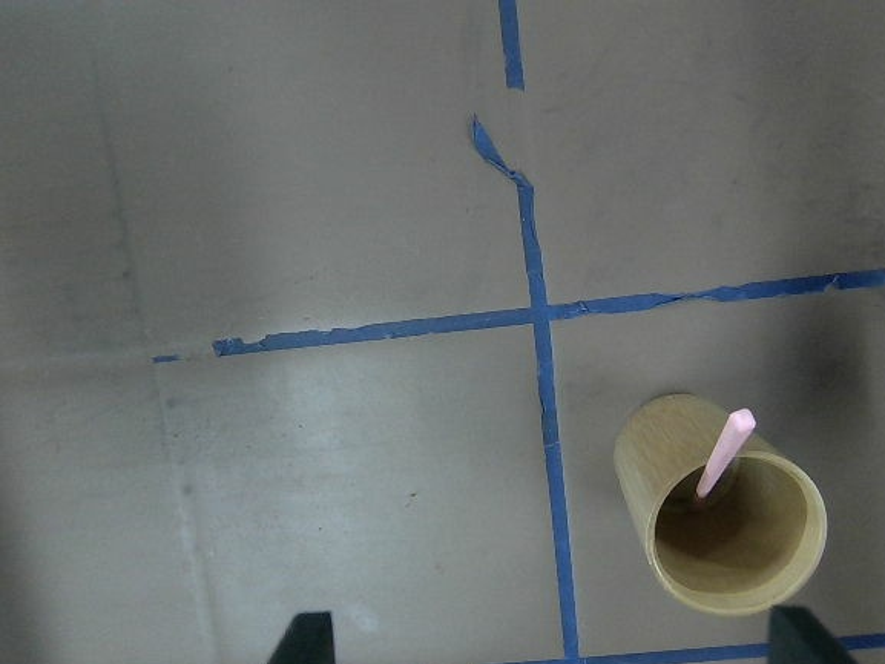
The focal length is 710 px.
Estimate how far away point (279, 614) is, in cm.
48.1
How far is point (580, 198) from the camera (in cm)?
42.7
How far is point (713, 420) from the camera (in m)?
0.369
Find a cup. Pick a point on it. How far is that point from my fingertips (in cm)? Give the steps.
Where the fingertips would meet: at (547, 629), depth ≈ 16.0 cm
Cup: at (733, 551), depth ≈ 38.2 cm
Ahead = object depth − fingertip depth = 38.2 − 16.0 = 22.2 cm
Right of the fingertips ≈ 11.5 cm
Down from the fingertips ≈ 4.1 cm
Straight-line distance = √(ahead² + right² + down²) = √(22.2² + 11.5² + 4.1²) = 25.3 cm
